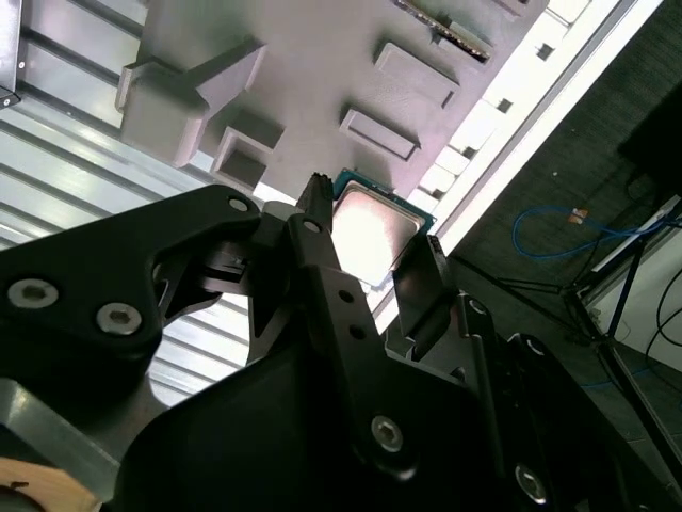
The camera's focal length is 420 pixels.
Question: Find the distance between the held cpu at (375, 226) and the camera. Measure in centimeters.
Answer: Somewhere near 14.8 cm.

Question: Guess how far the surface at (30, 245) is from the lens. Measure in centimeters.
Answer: I'd estimate 6.9 cm.

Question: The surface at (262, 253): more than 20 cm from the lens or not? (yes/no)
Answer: No.

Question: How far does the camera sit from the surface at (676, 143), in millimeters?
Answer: Close to 1114 mm.

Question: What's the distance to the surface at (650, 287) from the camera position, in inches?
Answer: That's 48.4 in.

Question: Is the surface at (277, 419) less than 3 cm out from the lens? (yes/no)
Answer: No.

